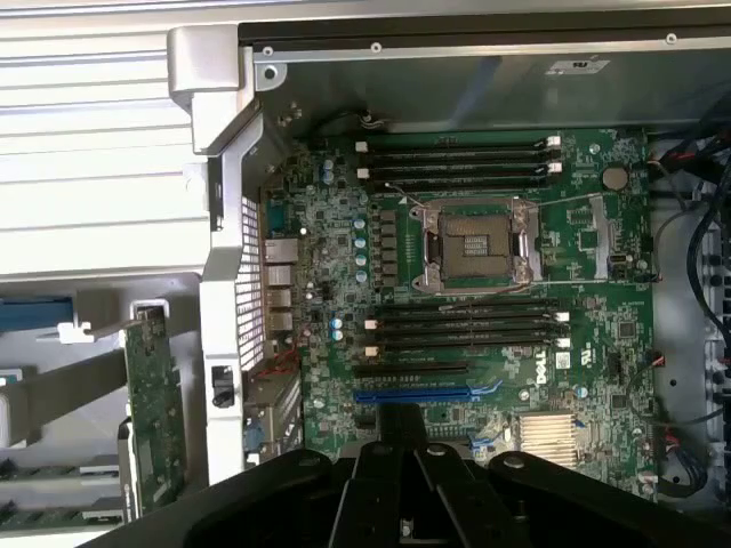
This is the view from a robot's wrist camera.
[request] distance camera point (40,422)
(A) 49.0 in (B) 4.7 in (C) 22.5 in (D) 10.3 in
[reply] (D)
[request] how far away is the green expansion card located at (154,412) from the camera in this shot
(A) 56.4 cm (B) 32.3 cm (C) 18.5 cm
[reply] (B)
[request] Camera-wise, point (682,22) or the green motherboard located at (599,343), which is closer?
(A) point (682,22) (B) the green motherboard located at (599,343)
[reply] (A)
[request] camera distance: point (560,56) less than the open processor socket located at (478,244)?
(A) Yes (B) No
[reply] (A)
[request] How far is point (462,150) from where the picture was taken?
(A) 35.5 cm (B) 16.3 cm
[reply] (A)
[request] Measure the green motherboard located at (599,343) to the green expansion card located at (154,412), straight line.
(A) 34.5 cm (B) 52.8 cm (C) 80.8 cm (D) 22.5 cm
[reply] (A)
